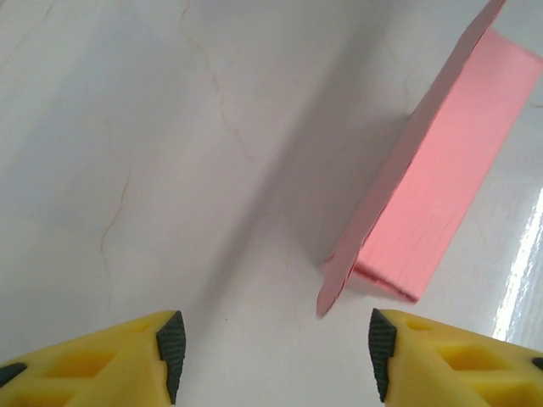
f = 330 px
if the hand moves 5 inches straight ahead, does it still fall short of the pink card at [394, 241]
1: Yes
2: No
2
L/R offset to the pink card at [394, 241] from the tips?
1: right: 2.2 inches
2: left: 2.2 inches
1
